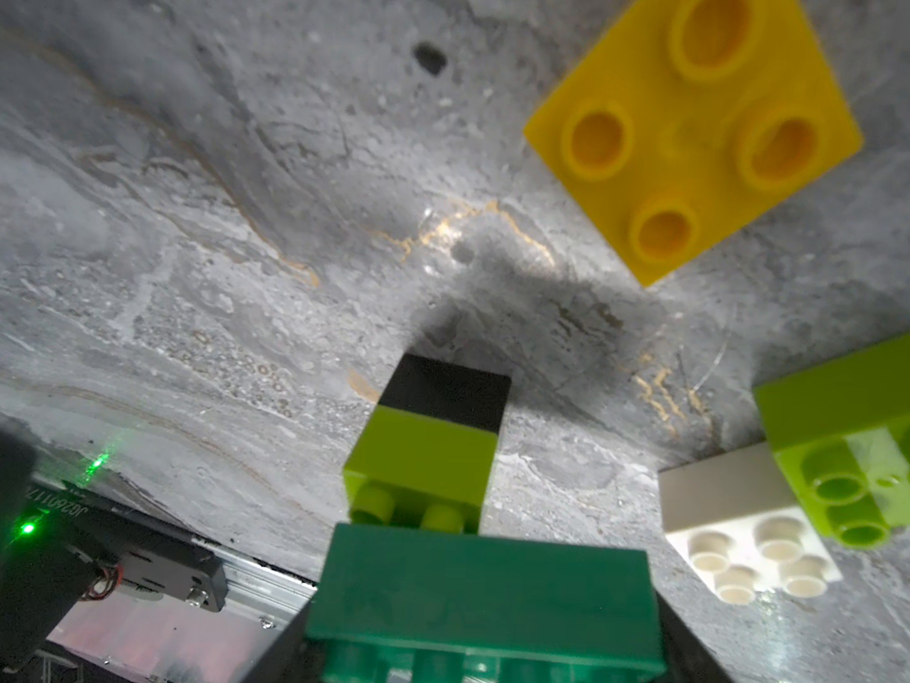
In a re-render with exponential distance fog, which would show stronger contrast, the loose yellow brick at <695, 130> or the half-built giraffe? The loose yellow brick
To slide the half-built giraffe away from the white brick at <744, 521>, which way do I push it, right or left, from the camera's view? Left
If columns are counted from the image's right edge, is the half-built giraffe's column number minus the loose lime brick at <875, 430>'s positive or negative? Positive
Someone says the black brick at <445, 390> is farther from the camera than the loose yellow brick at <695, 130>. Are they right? Yes
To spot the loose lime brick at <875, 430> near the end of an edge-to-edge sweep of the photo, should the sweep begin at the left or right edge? Left
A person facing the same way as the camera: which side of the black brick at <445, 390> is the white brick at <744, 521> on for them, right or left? Right
